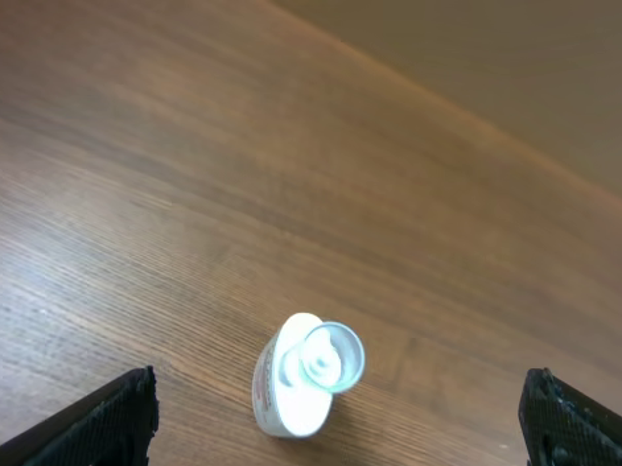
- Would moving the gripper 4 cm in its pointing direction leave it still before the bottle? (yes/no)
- yes
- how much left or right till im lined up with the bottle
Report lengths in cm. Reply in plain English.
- Roughly 1.3 cm left for the bottle.
